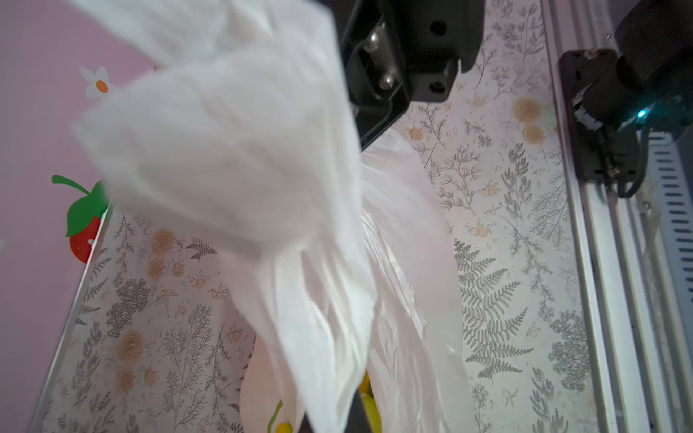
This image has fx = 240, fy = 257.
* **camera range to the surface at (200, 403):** 323 mm
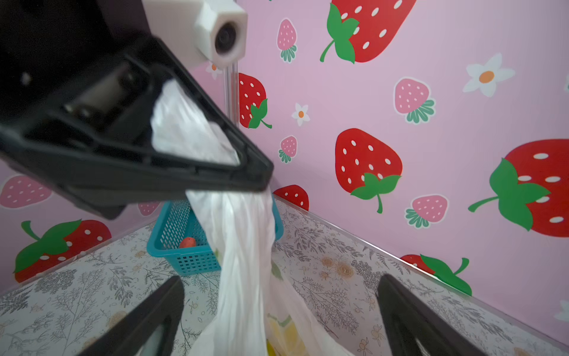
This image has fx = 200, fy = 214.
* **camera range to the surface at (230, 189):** 85 mm
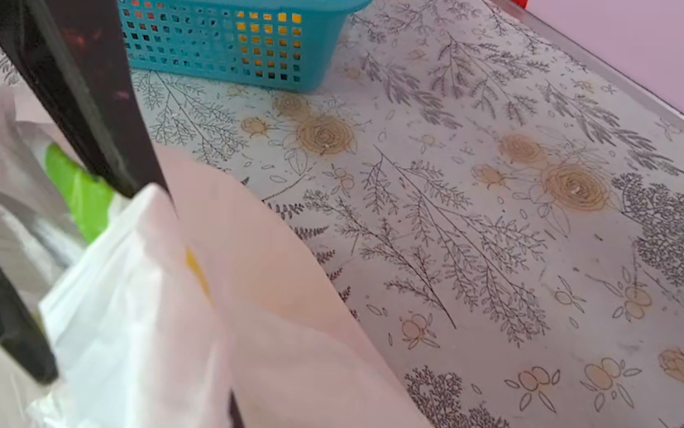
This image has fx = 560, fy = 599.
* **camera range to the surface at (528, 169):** 446 mm
